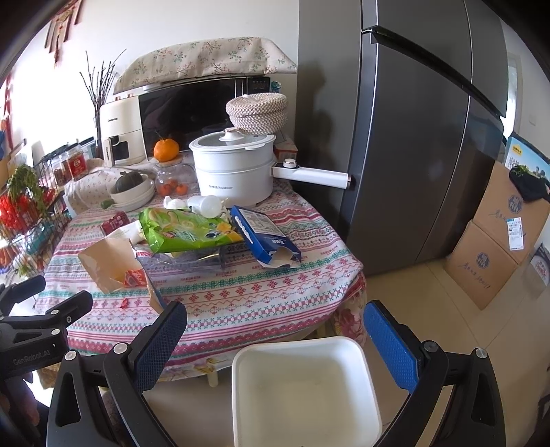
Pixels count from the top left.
Point to the white bin. 303,388
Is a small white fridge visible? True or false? False
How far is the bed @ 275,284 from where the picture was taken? No bed visible
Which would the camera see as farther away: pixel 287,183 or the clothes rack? Clothes rack not visible
